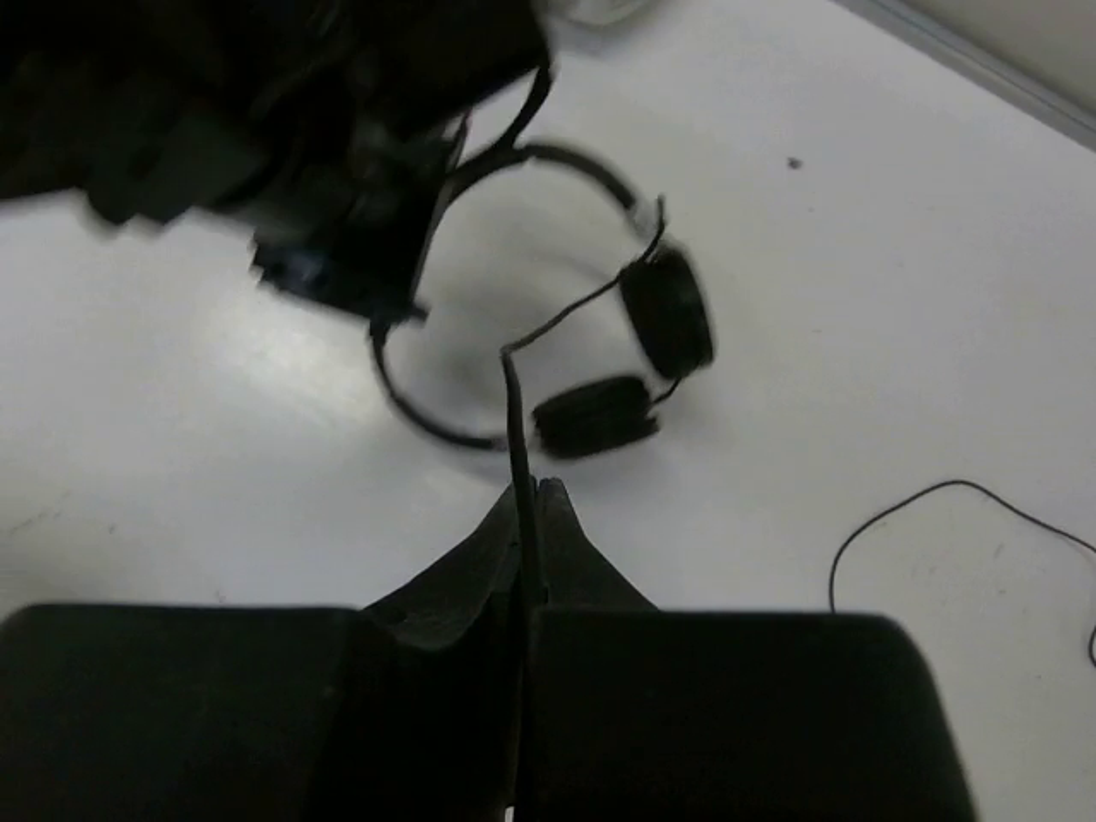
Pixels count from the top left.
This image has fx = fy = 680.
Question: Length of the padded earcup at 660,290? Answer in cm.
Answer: About 6.4 cm, I think.

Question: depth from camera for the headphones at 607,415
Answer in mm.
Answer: It's 383 mm away.

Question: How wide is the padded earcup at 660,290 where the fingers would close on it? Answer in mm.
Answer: About 39 mm.

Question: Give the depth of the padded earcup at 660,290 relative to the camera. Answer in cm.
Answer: Roughly 34.4 cm.

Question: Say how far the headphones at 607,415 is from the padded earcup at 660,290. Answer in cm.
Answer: ~7.9 cm

